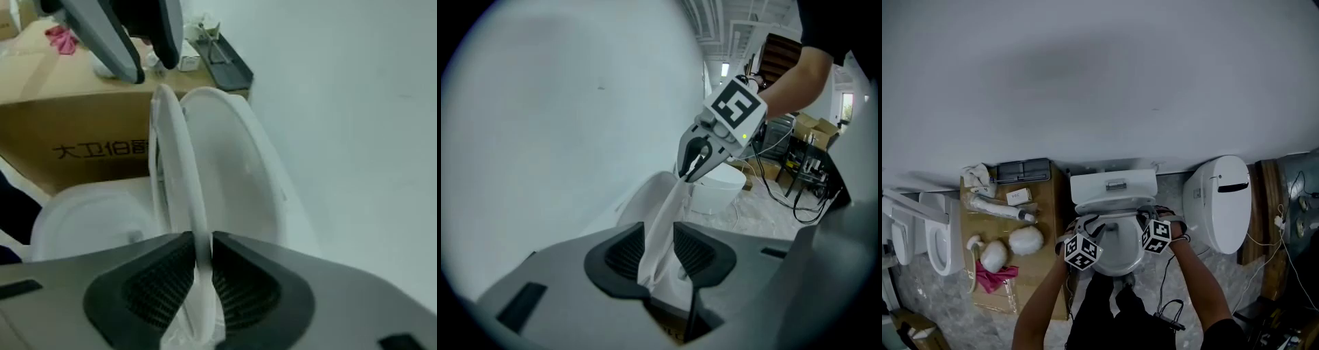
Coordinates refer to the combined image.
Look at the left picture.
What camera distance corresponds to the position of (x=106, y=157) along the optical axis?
54.7 centimetres

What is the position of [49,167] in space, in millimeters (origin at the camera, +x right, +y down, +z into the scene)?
(-610, 0, 487)

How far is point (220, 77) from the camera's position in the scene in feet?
1.56

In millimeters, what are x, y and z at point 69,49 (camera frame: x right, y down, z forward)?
(-485, -386, 363)

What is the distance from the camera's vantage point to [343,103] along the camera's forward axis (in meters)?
0.26

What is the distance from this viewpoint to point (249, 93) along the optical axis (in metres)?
0.49

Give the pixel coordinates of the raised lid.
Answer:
(235, 157)

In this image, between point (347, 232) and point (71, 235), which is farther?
point (71, 235)

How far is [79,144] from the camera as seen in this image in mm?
449

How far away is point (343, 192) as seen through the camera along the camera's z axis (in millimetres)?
296

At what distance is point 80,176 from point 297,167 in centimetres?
76.1

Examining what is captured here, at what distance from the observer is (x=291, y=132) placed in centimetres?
38.2

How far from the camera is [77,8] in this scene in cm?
6.5

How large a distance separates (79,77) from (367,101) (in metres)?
0.64

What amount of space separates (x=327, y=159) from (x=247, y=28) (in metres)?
0.44

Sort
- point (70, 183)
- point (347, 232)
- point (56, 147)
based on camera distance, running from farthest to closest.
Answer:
point (70, 183), point (56, 147), point (347, 232)

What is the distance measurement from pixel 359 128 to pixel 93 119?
594 mm

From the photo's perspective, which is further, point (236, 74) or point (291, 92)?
point (236, 74)
